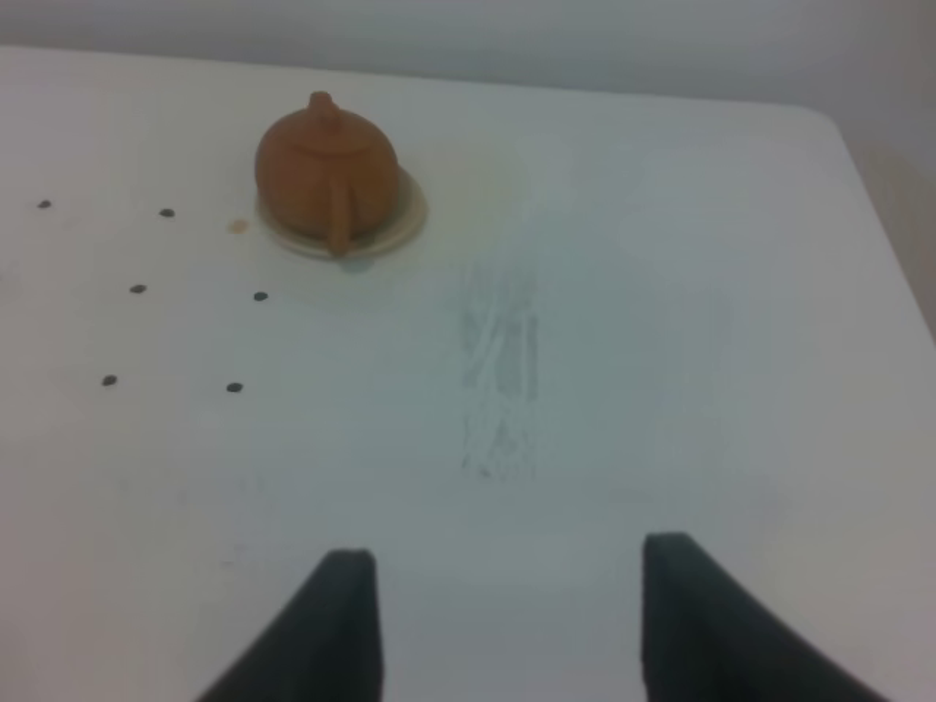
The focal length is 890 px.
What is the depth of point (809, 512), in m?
0.432
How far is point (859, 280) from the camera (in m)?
0.565
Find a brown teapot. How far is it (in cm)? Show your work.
Position in the image: (326, 168)
Edge pixels: (265, 133), (389, 216)
Span in pixels = √((389 − 265)² + (216 − 133)²) = 149 px
Real span ≈ 9.0 cm
Depth = focal length × real span / span in pixels = 890 × 9.0 / 149 = 53.8 cm
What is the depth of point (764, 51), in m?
0.755
